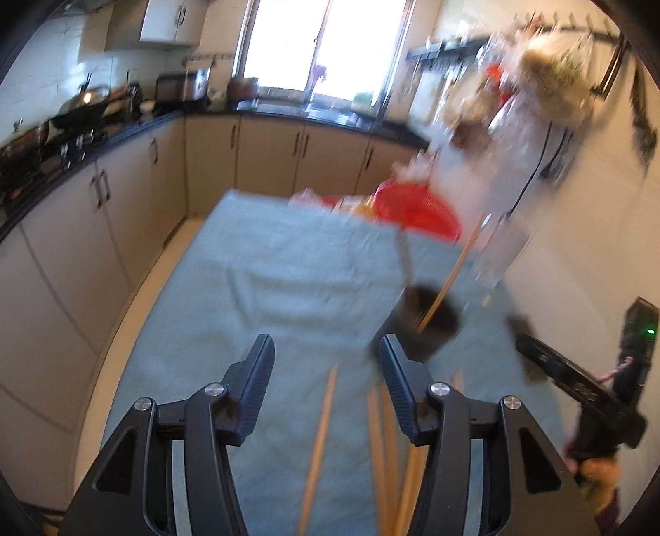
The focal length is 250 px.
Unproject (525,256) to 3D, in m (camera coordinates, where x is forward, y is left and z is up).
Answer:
(0.581, -0.584, 0.055)

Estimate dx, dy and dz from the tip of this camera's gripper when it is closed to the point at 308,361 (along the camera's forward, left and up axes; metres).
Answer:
(0.165, 0.023, -0.071)

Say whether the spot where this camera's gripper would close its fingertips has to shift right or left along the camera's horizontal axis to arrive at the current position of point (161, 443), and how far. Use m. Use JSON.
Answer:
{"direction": "left", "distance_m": 0.054}

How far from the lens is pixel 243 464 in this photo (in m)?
0.187

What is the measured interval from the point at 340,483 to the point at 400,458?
7.5 cm

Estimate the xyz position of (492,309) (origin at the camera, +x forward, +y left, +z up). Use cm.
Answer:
(45.7, -35.2, -7.4)

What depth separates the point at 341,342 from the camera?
32.8 cm

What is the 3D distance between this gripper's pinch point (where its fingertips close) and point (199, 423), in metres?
0.082

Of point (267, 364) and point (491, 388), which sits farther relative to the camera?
point (491, 388)

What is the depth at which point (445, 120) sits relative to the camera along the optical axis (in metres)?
0.903

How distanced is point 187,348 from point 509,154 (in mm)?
888

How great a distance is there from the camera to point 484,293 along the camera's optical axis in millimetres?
489

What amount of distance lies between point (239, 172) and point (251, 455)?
1501 mm

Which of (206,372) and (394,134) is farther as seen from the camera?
(394,134)

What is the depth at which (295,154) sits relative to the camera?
1323 mm

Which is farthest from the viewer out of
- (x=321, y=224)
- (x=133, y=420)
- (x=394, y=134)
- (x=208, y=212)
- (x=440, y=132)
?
(x=208, y=212)

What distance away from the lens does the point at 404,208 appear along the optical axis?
993 millimetres

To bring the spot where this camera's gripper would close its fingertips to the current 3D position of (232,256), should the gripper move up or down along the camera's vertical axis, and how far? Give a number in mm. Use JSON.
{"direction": "up", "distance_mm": 65}

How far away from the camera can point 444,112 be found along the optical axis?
0.920m

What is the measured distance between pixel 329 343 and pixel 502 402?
0.268 metres

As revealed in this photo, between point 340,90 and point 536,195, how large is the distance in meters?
1.604

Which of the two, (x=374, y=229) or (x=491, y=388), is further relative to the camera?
(x=374, y=229)

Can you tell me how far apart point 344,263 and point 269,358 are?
0.350 metres

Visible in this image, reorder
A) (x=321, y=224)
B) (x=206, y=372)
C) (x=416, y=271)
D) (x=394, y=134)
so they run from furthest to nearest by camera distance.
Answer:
(x=394, y=134)
(x=321, y=224)
(x=416, y=271)
(x=206, y=372)

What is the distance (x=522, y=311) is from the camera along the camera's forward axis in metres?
0.571

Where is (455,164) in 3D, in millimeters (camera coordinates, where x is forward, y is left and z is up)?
(982, -587, 507)

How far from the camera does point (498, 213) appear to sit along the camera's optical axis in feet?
2.323
